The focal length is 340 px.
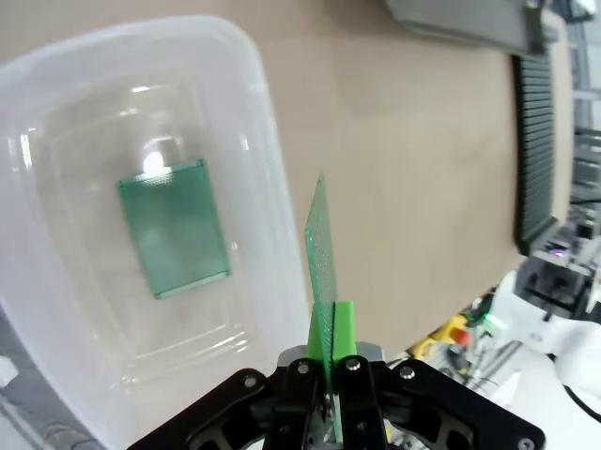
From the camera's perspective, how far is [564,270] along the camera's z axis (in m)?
2.729

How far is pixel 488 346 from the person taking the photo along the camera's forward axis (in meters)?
0.938

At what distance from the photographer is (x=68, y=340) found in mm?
276

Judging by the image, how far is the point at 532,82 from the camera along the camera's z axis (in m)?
0.505

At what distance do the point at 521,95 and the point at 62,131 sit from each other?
684 millimetres

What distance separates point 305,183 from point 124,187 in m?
0.183

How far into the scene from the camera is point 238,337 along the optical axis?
0.372 metres

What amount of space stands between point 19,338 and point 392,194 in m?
0.467

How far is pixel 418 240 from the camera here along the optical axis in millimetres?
474

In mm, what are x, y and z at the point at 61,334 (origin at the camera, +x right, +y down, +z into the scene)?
(-240, 105, 271)

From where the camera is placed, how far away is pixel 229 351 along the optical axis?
1.216 feet

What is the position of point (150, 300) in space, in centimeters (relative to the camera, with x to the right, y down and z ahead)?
(-14.9, 7.0, 31.0)

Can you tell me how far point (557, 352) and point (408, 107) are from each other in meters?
0.814

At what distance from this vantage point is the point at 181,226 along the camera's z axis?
1.000 ft

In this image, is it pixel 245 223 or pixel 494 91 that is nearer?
pixel 245 223

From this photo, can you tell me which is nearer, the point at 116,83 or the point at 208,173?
the point at 116,83

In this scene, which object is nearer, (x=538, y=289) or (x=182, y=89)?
(x=182, y=89)
